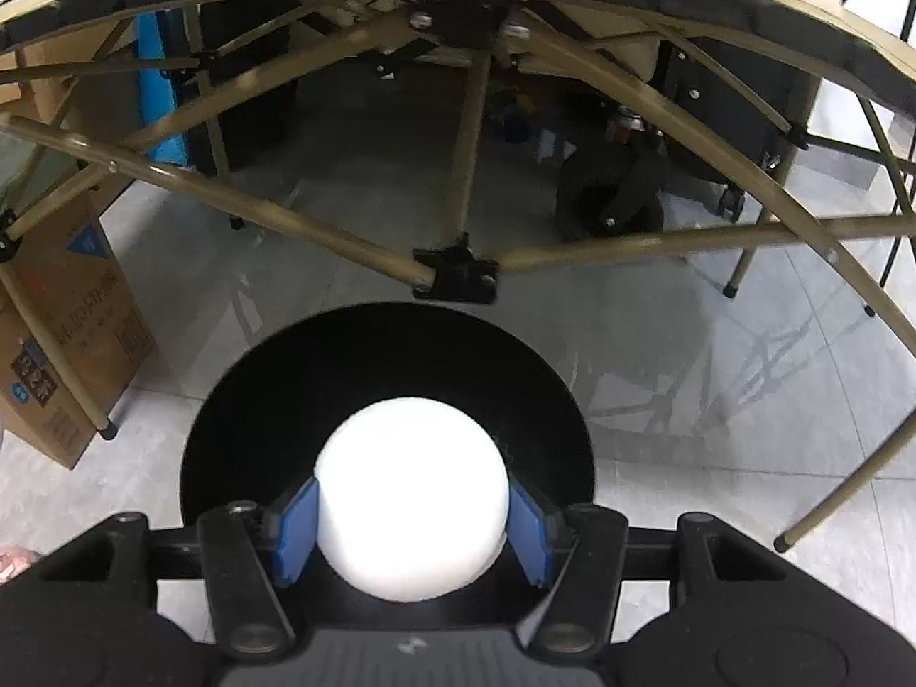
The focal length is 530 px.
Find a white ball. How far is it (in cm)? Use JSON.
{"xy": [412, 499], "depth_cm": 11.9}
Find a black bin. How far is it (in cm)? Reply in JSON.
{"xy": [387, 358], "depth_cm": 35.4}
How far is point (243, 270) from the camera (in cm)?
76.3
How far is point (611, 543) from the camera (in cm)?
8.1
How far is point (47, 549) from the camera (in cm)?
47.0
